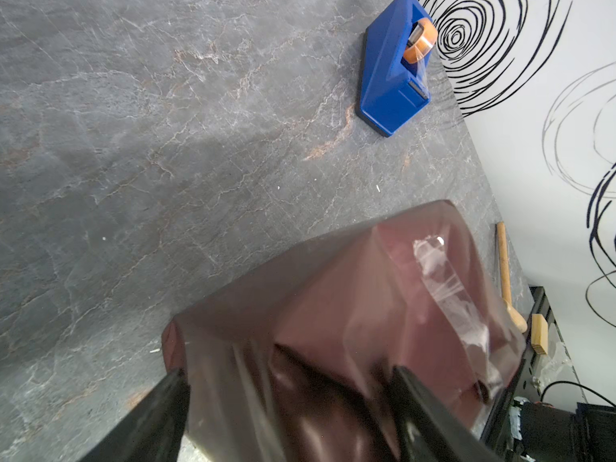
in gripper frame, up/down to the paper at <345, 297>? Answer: Up 2.4cm
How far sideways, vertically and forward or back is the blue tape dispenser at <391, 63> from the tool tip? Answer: Right 11.8cm / up 10.3cm / forward 29.3cm
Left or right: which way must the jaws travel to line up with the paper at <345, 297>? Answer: Right
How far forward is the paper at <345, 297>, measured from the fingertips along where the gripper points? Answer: 1.1cm
